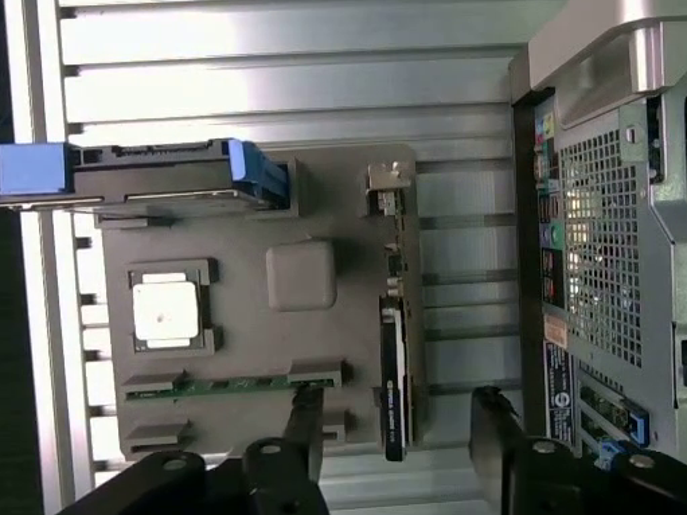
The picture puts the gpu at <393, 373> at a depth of 29.7 cm.
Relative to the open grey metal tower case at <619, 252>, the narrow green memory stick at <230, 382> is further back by 12.3 cm.
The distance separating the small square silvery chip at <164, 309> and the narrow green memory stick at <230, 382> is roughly 6.6 cm.
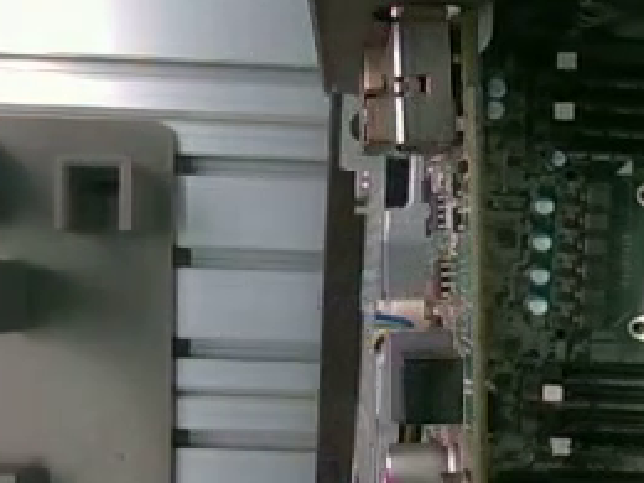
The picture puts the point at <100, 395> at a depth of 42.3 cm.
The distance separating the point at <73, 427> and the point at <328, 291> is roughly 12.7 cm.
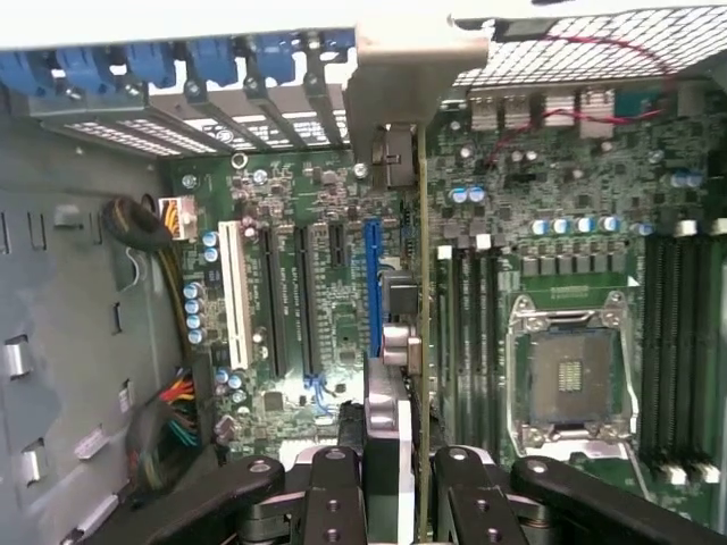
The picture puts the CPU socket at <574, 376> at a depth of 27.0 cm.
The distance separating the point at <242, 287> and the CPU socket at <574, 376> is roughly 20.5 cm.
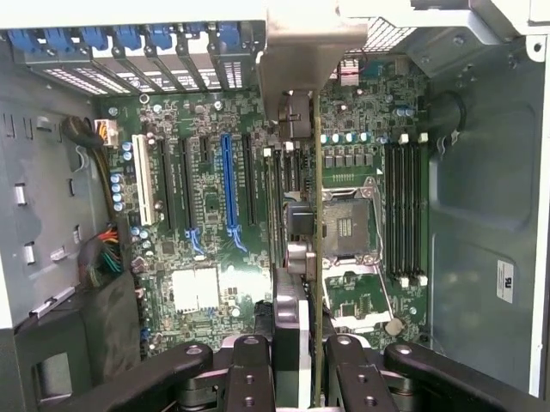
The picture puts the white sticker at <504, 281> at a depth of 24.6 cm.
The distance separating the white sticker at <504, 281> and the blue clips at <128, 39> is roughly 30.6 cm.
